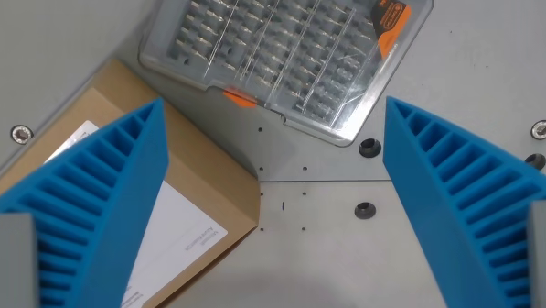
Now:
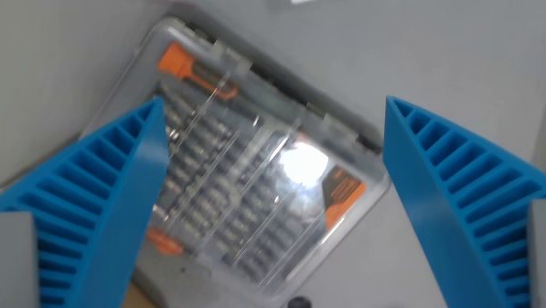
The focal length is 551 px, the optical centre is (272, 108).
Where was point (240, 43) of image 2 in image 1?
out of view
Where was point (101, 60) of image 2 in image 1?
out of view
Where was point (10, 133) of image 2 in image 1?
[95, 23]
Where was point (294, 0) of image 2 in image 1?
out of view
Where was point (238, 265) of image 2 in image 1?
[307, 108]
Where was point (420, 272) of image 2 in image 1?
[476, 96]
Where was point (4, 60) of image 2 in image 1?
out of view
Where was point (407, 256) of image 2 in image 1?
[461, 82]
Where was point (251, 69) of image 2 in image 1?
out of view
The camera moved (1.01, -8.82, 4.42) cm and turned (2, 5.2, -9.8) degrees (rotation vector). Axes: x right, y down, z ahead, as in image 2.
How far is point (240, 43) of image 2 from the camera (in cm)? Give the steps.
Same point in image 1: out of view, so can't triangulate
Estimated depth: about 32.9 cm
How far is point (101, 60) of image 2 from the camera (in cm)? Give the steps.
Same point in image 1: out of view, so can't triangulate
Estimated depth: about 33.2 cm
